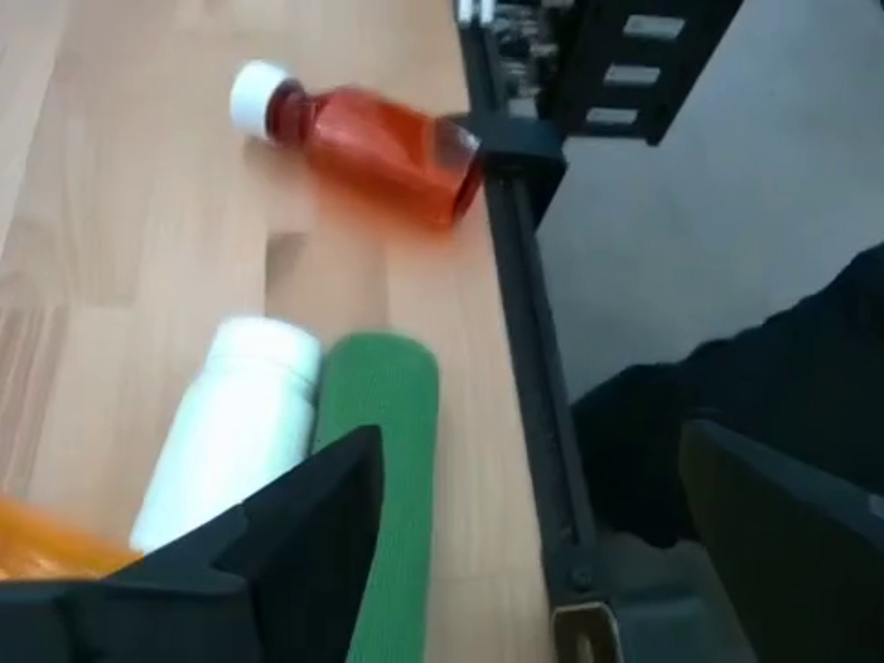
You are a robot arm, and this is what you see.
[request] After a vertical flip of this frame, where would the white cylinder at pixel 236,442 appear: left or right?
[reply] left
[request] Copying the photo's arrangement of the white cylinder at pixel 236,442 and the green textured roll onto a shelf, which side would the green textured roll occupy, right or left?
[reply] right
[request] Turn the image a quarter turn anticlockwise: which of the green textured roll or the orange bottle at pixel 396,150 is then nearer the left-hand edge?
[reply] the orange bottle
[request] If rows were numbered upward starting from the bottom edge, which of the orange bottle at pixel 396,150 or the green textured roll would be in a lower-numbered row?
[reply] the green textured roll
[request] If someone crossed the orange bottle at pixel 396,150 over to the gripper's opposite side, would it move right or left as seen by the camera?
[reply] right
